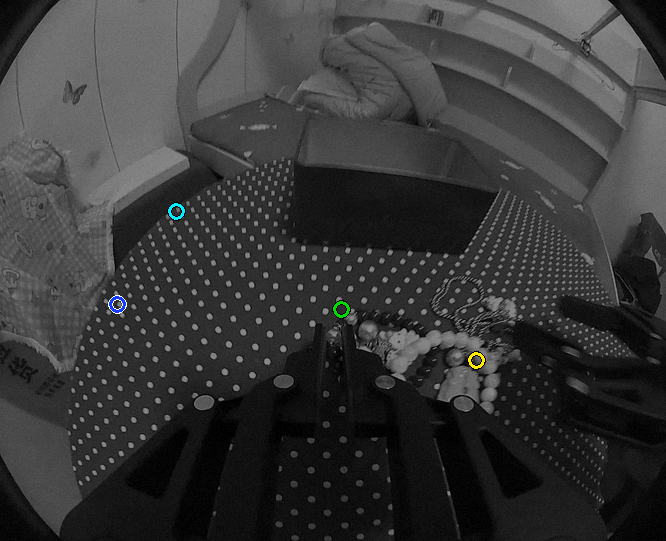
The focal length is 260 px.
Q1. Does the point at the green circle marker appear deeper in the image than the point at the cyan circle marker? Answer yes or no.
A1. no

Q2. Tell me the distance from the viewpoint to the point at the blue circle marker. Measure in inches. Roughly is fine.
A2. ~5 inches

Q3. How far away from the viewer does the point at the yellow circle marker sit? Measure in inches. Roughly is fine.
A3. ~5 inches

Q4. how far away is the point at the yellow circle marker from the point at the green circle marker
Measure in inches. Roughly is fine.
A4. ~4 inches

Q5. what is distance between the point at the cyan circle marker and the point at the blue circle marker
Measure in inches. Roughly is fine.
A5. ~4 inches

